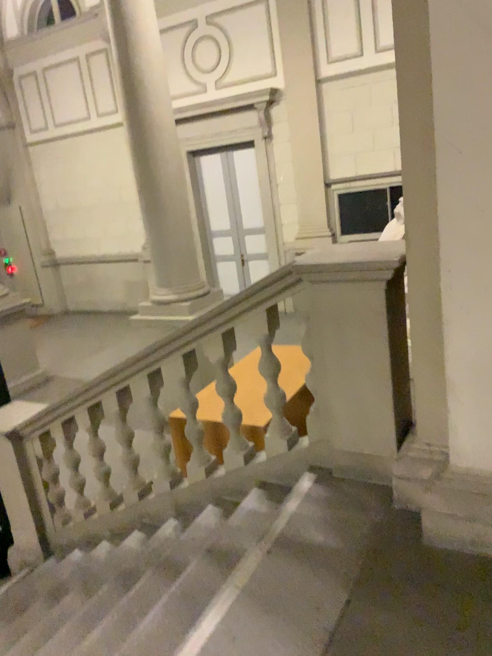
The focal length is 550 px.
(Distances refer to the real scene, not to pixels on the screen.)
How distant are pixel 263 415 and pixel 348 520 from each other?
167cm

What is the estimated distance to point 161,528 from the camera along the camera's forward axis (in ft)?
10.5

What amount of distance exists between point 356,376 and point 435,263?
67 centimetres

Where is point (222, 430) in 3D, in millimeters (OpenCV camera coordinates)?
(-149, 748, 3730)

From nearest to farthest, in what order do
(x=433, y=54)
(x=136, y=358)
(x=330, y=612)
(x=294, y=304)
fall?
1. (x=433, y=54)
2. (x=330, y=612)
3. (x=294, y=304)
4. (x=136, y=358)

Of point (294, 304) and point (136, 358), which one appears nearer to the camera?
point (294, 304)

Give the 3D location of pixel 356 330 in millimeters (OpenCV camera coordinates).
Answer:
(464, 41, 2281)

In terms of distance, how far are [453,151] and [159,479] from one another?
2714mm

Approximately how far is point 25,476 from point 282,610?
8.69 ft

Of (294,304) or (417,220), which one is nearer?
(417,220)

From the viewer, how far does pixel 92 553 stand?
3361 millimetres

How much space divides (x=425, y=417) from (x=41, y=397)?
3.20 metres

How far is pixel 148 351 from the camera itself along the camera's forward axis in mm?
2992

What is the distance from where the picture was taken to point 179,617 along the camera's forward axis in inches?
81.1

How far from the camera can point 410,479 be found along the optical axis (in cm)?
219

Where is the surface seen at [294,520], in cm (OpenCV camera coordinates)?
(21, 83, 229)

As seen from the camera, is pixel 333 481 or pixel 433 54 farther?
pixel 333 481

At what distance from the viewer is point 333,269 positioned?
2238mm

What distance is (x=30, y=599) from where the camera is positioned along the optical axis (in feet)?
10.4

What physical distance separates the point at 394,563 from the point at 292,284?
1.17 metres

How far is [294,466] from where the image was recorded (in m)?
2.72

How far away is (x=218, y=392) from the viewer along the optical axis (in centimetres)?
285

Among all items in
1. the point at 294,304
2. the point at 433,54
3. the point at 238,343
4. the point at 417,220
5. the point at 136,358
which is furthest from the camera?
the point at 136,358
